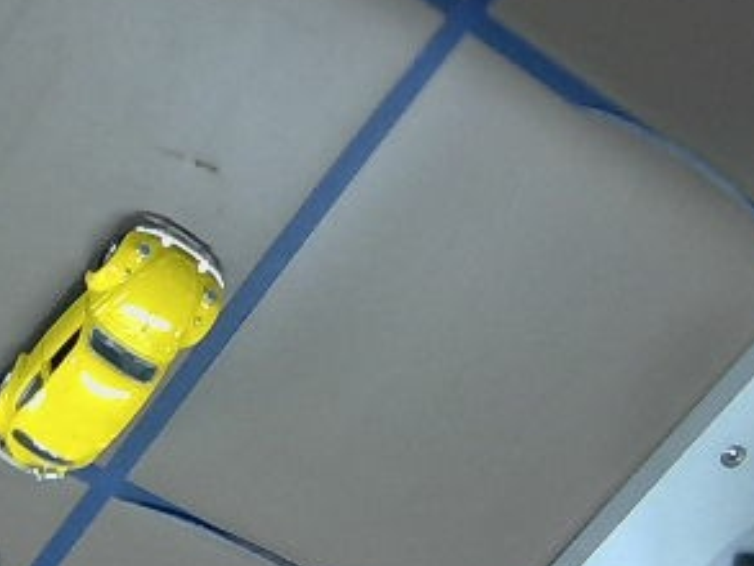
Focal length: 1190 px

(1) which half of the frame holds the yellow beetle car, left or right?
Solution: left
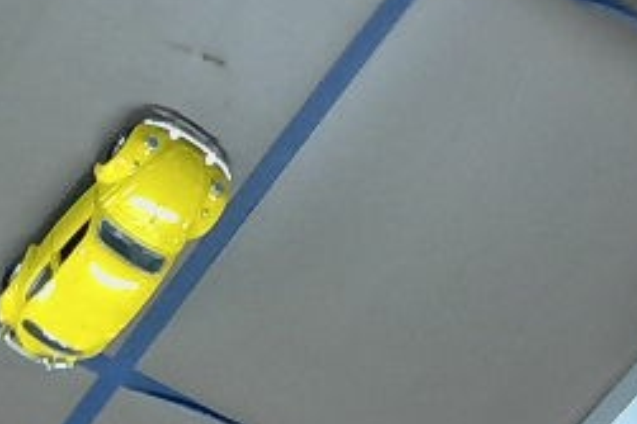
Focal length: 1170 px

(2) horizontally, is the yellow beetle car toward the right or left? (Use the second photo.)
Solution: left
